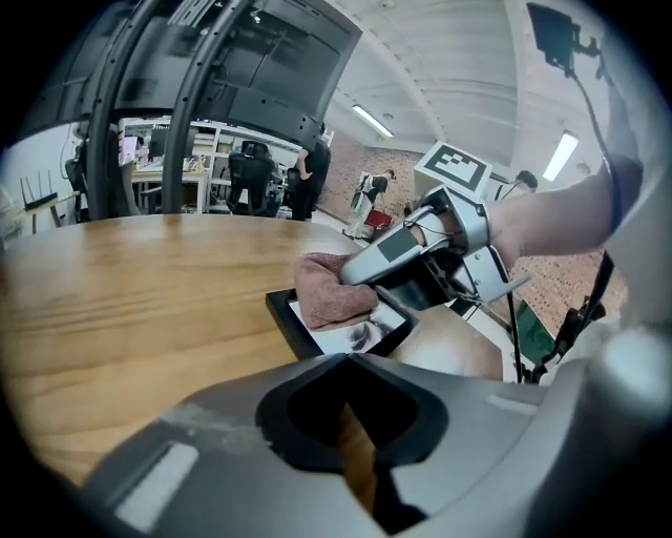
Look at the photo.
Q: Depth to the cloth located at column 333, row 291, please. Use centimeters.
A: 13.8 cm
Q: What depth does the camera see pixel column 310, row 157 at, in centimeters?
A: 152.0 cm
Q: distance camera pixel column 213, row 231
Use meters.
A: 0.249 m
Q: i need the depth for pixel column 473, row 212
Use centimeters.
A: 10.1 cm
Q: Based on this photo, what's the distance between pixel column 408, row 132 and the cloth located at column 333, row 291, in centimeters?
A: 429.3 cm
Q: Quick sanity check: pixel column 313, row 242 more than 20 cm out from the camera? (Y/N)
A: Y
